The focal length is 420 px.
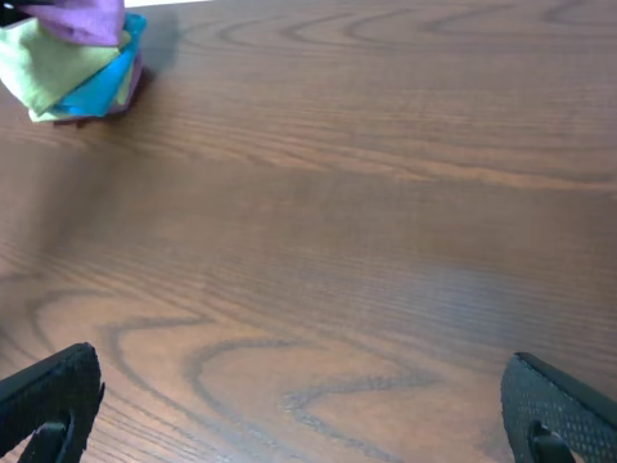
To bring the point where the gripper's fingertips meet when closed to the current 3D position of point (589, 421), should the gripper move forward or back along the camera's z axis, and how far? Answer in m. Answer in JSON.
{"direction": "back", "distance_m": 0.026}

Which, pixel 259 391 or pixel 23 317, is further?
pixel 23 317

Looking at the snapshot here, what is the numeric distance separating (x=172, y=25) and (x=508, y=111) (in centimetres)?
55.2

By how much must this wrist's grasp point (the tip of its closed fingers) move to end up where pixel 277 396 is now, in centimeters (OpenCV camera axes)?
(-2.2, 9.4, 22.8)

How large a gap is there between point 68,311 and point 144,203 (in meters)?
0.14

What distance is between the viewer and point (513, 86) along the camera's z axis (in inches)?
17.32

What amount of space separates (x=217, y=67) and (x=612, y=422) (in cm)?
60.9

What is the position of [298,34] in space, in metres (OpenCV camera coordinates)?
(-0.014, -0.279, 0.586)

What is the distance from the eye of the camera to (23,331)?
0.41m

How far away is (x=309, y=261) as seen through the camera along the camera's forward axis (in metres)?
0.38

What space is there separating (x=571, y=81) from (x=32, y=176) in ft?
2.15

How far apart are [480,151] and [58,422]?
15.94 inches

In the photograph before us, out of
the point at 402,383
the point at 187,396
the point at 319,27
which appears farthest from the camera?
the point at 319,27

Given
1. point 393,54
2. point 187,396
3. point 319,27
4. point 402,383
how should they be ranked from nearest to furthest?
1. point 402,383
2. point 187,396
3. point 393,54
4. point 319,27

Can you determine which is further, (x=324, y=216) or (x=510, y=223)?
(x=324, y=216)

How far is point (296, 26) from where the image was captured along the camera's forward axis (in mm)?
598

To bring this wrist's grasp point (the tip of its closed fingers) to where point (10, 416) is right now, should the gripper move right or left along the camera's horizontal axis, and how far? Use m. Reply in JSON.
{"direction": "left", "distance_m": 0.046}

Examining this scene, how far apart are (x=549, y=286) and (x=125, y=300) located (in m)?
0.38

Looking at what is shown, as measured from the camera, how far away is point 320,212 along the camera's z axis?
40.8 centimetres

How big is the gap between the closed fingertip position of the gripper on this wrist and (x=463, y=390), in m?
0.24

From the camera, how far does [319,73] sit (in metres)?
0.53

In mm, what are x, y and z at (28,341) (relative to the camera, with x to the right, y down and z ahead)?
(-279, 110, 405)

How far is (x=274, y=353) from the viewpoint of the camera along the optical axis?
34.2cm

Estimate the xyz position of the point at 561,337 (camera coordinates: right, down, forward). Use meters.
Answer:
(0.181, 0.076, 0.301)

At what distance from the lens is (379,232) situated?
1.252 feet

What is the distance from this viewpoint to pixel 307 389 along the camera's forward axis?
1.051 ft

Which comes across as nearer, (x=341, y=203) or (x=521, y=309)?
(x=521, y=309)
